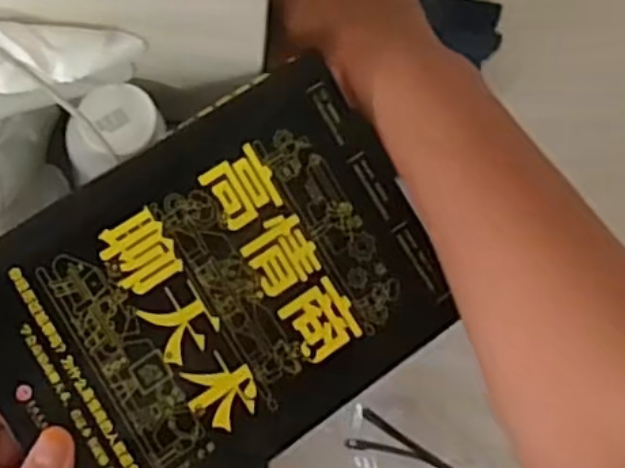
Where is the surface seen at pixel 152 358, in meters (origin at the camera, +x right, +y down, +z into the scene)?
(-0.070, 0.054, 0.351)

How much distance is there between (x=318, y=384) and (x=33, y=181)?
0.181m

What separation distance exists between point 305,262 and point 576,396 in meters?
0.126

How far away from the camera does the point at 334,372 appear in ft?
1.258

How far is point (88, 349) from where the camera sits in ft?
1.111

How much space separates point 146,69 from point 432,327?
18.3 cm

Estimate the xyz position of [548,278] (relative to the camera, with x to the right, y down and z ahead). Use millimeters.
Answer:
(85, 16, 328)

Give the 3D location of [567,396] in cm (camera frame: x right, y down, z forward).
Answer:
(8.5, 5.5, 31.0)

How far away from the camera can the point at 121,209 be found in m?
0.348

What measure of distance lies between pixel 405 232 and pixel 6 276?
0.186 m

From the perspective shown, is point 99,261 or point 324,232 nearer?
point 99,261

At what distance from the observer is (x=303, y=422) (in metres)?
0.375

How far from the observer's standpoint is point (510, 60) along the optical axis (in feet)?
1.900

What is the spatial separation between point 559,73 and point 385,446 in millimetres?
278

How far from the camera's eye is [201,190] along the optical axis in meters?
0.363

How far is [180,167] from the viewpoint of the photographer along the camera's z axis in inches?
14.16

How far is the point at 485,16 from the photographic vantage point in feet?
1.608

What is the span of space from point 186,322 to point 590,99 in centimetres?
35.4

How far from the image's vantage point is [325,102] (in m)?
0.390
